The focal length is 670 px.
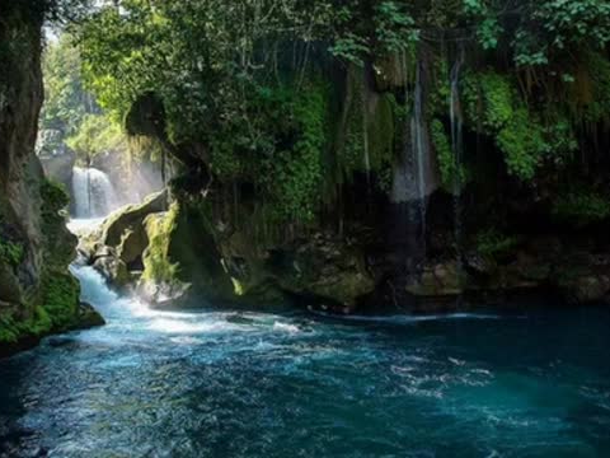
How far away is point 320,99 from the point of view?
1364 cm

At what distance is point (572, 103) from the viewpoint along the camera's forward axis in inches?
531

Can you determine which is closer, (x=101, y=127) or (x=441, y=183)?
(x=441, y=183)

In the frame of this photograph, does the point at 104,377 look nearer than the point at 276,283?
Yes

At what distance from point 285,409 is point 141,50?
27.5 feet

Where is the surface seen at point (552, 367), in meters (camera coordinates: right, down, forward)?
(3.50, 1.95, 9.62)

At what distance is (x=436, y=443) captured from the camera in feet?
22.5

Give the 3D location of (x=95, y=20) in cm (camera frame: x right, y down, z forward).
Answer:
(-382, -380, 1226)

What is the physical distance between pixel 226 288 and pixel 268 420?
7973 mm

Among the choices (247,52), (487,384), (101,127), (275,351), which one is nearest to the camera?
(487,384)

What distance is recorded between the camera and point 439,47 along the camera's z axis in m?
13.6

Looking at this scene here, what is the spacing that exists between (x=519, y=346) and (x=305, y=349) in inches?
134

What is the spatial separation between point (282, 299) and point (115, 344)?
4.30 meters

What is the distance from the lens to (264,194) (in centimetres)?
1357

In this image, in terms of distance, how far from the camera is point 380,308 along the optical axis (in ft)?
46.9

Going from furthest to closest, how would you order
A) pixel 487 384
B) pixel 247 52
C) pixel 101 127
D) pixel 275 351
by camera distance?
pixel 101 127 → pixel 247 52 → pixel 275 351 → pixel 487 384

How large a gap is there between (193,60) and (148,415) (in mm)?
7389

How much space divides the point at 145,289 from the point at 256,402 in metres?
8.76

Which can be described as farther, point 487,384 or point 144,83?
point 144,83

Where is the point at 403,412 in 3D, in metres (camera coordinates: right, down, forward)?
(1.12, 2.10, 7.72)

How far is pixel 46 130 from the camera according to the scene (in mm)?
36701

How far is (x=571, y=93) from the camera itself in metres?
13.5

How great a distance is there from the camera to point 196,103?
1286cm
